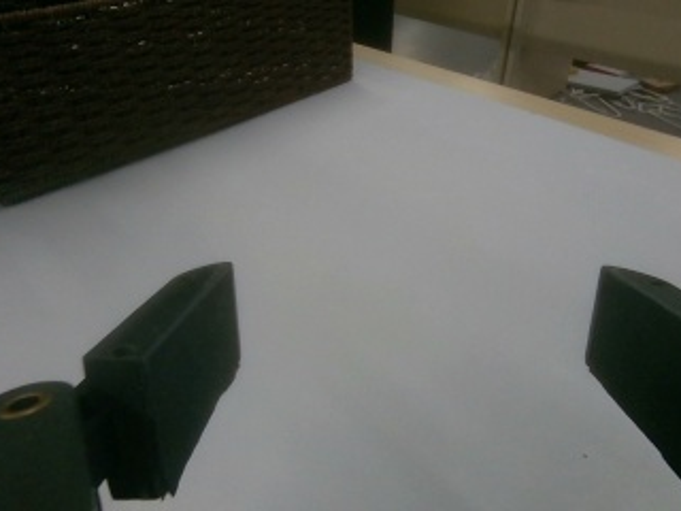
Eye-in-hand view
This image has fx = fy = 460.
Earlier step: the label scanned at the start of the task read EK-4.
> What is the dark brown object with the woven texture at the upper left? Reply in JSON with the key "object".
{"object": "basket"}
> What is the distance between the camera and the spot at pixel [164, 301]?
Approximately 82 mm.
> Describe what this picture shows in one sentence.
Two dark gripper fingers are spread open above a plain white surface, with a dark woven basket at the upper left and some clutter in the background beyond the light wooden edge.
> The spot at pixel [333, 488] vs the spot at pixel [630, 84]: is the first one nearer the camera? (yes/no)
Yes
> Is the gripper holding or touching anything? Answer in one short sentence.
No, the gripper is open and has nothing between its fingers.
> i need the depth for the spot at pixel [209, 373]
Depth: 85 mm.
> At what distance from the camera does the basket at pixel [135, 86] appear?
About 385 mm from the camera.
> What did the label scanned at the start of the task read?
It read EK-4.
